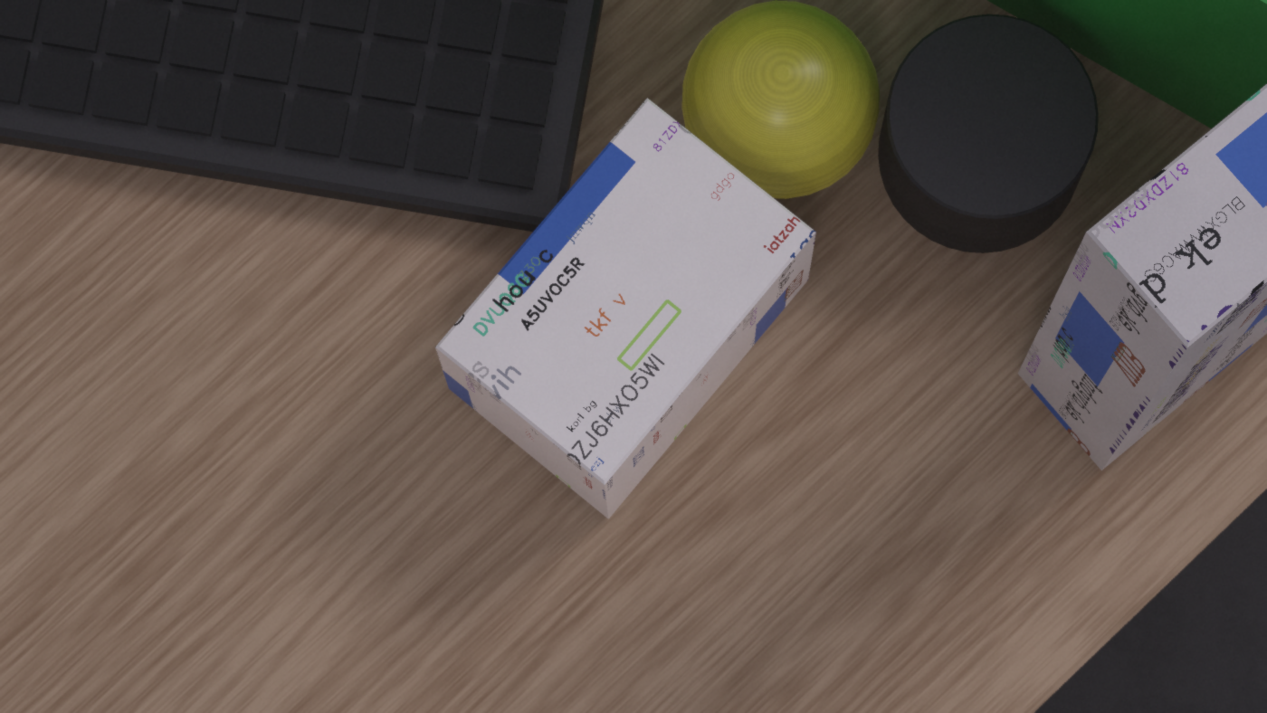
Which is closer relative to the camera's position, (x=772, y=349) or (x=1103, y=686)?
(x=772, y=349)

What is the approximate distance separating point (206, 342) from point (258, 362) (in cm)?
1.6

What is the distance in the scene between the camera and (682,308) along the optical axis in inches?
38.98

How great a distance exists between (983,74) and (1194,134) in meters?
0.079

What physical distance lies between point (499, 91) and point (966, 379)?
159 millimetres

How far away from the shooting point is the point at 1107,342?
0.932m

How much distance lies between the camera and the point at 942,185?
3.329ft

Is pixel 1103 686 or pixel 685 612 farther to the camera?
pixel 1103 686

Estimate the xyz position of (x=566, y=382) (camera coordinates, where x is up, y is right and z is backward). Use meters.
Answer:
(-0.007, -0.018, -0.986)

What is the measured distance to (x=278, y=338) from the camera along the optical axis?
3.456 ft

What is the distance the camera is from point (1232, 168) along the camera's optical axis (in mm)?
875

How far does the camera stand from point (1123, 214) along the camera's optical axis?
2.865ft

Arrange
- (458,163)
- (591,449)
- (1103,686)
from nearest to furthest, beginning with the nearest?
(591,449), (458,163), (1103,686)

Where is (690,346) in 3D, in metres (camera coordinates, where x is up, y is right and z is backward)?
(0.003, 0.016, -0.988)

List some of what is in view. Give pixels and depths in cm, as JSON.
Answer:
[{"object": "box", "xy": [627, 308], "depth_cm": 99.0}]

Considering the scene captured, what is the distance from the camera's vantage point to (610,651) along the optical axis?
1.035m

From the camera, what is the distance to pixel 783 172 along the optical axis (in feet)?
3.341

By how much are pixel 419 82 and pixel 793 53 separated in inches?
4.51
